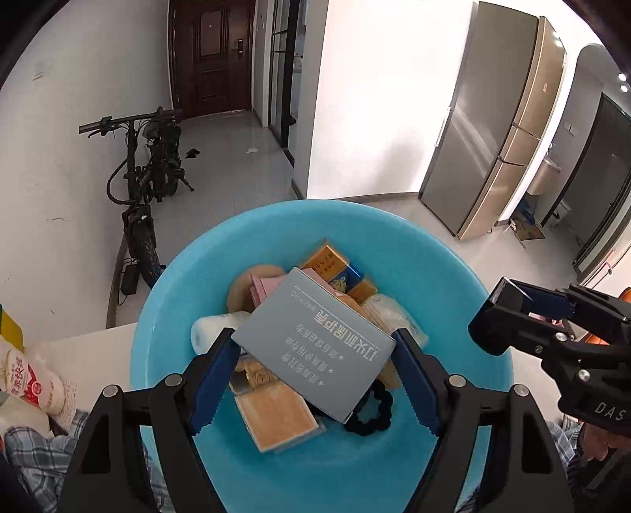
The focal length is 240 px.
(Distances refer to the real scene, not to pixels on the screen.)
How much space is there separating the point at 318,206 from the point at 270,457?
0.259m

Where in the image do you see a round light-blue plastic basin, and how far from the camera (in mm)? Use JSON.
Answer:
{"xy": [454, 284], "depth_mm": 217}

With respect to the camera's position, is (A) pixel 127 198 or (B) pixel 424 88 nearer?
(B) pixel 424 88

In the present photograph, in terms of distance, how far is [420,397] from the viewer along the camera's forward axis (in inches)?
2.95

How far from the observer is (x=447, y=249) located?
0.226 metres

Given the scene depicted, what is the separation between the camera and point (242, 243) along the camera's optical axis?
22.3 cm

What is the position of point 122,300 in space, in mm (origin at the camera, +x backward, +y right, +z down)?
(-1025, -1077, 191)

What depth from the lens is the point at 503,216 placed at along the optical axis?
173.3 centimetres

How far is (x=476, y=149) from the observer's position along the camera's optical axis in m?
1.151

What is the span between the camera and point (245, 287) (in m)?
0.234

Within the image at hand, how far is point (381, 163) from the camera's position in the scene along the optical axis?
4.941ft

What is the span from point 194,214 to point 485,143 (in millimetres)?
1977

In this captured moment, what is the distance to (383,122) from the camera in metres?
1.242

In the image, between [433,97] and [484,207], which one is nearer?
[433,97]

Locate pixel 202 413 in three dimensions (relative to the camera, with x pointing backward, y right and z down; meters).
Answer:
(-0.065, -0.039, 0.050)

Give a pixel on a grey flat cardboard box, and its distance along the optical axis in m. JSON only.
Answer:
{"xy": [314, 349], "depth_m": 0.102}

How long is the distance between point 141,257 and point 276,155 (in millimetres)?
1622

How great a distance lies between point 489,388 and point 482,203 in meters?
1.574

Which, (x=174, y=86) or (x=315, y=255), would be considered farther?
(x=174, y=86)
